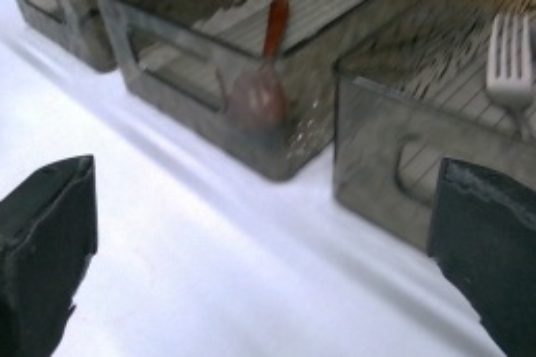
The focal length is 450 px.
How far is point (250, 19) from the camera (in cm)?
37.5
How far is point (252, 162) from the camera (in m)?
0.243
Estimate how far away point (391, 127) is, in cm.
16.8
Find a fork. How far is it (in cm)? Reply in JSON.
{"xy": [510, 59], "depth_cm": 28.5}
